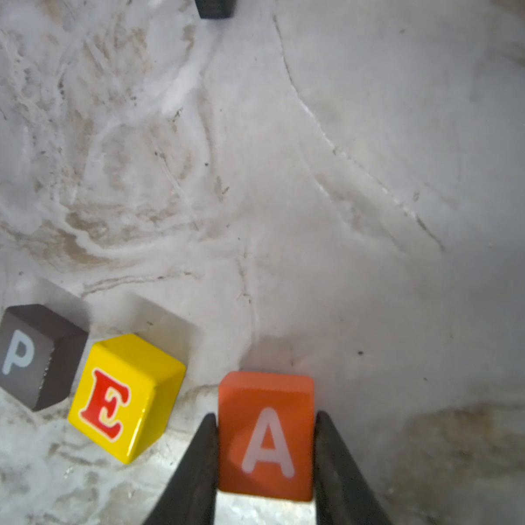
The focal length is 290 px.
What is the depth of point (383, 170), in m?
0.098
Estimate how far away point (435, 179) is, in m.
0.094
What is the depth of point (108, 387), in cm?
9.9
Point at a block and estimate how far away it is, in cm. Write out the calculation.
Position in the image: (265, 403)
Endpoints: (220, 434), (313, 437)
Span in the image = √((313 − 220)² + (437 − 434)²) = 93 px
Physical span ≈ 2.8 cm
Depth = focal length × physical span / span in the image = 290 × 2.8 / 93 = 8.7 cm
